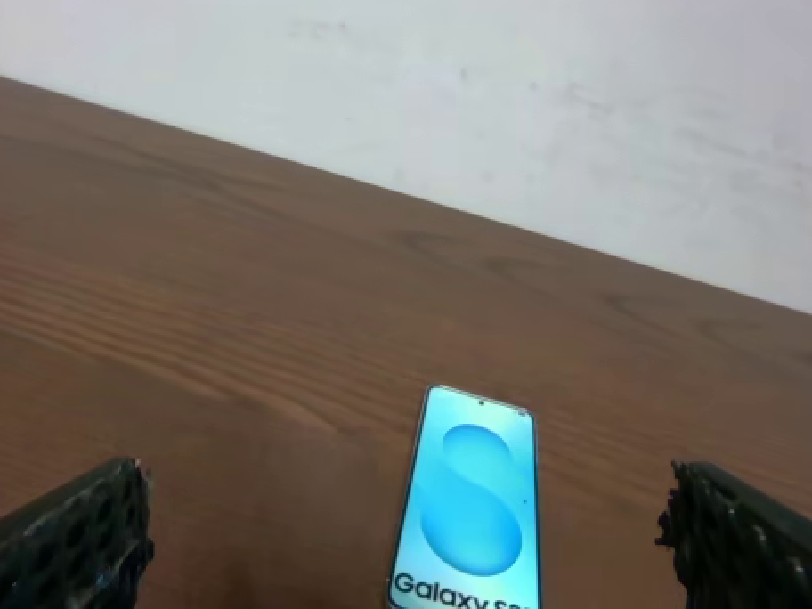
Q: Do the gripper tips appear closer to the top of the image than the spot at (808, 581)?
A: yes
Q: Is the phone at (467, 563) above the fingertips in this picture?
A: no
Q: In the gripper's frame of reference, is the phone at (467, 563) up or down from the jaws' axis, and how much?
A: 16 centimetres down
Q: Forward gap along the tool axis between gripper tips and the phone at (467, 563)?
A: 11 centimetres
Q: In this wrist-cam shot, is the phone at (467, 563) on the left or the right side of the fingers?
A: right
